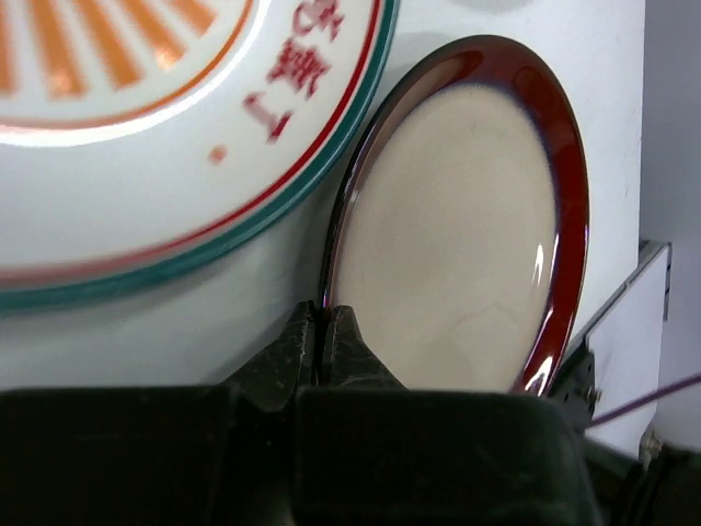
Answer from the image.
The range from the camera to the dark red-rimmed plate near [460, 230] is 0.20 meters.
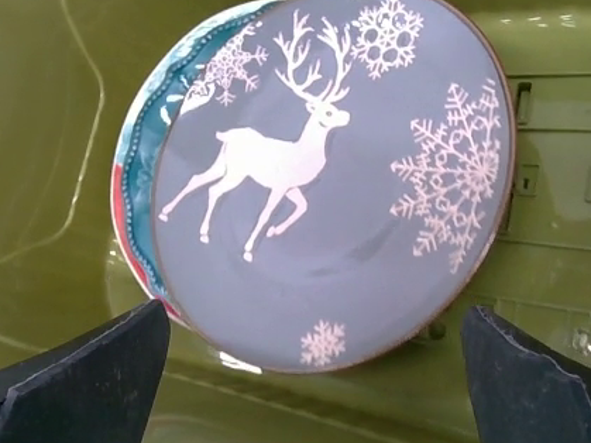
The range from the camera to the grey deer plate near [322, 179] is 0.30 meters.
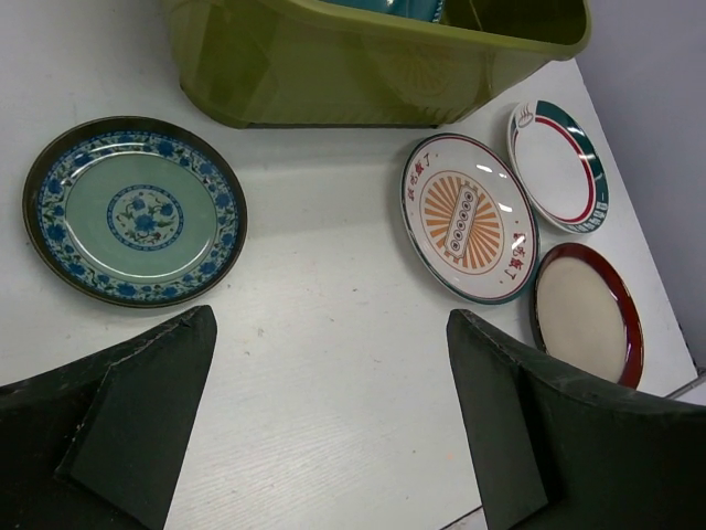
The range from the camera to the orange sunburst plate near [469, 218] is 0.49 meters.
